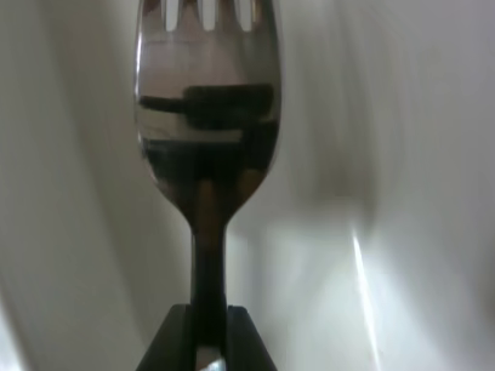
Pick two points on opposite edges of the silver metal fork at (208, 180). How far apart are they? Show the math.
Physical size ≈ 7.8 cm
Edges: (208, 30), (208, 366)
Size in pixels = 366 - 30 = 336 px
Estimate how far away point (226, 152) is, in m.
0.087
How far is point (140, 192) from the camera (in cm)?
11.6
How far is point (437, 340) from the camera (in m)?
0.132
